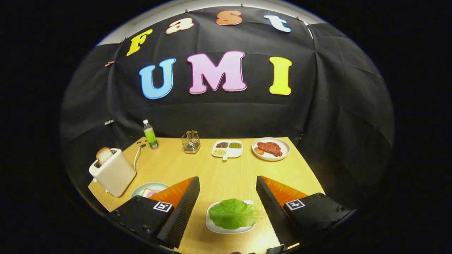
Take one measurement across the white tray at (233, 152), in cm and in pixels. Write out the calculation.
Real size ≈ 16.1 cm
Opposite edges: (211, 150), (242, 150)
Apparent size = 242 − 211 = 31 px
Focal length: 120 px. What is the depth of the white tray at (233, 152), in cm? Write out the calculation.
Distance from the camera = focal length × real size / apparent size = 120 × 16.1 / 31 = 62.3 cm
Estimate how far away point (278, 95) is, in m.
0.667
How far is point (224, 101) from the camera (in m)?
0.699
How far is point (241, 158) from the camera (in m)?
0.539
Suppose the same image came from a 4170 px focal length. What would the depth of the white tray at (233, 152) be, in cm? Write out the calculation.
Distance from the camera = focal length × real size / apparent size = 4170 × 16.1 / 31 = 2165.7 cm
